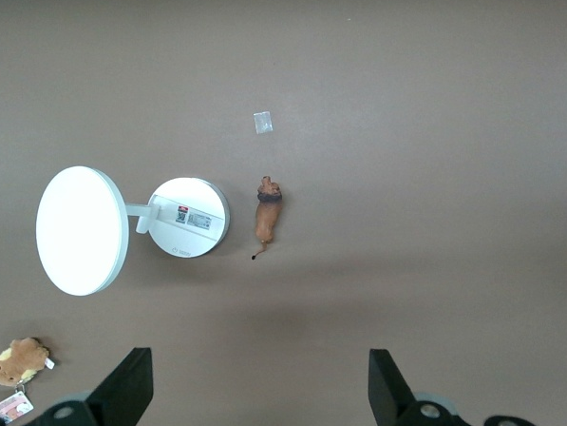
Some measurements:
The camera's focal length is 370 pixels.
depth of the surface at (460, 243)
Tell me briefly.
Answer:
That's 551 mm.
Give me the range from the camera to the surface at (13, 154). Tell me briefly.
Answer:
Looks like 573 mm.
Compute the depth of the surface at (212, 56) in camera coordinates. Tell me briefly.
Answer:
Close to 547 mm.
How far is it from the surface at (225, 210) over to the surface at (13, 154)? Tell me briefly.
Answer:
It comes to 351 mm.
